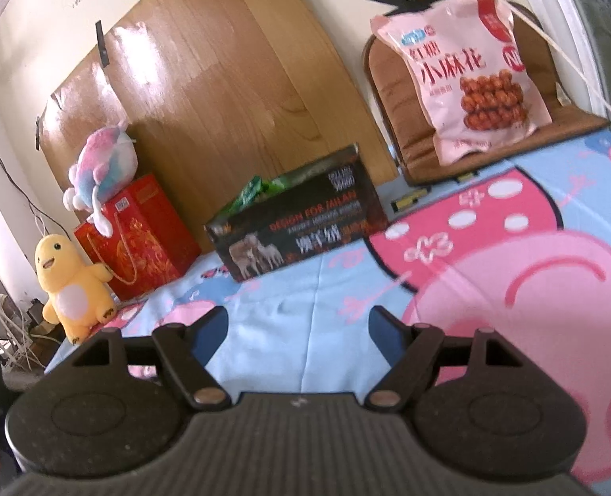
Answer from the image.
Question: How far off is the spot at pixel x=159, y=193 from whoever took this picture? A rough figure will do.
Answer: The spot at pixel x=159, y=193 sits 517 mm from the camera.

Question: Does the spot at pixel x=111, y=177 lie beyond 270 mm of the camera?
Answer: yes

Question: How far is the spot at pixel x=92, y=353 from where the picture was taken? A rough figure will do.
Answer: The depth of the spot at pixel x=92, y=353 is 66 mm.

Question: What's the depth of the spot at pixel x=339, y=223 in this frame? A rough figure will do.
Answer: From the look of it, the spot at pixel x=339, y=223 is 305 mm from the camera.

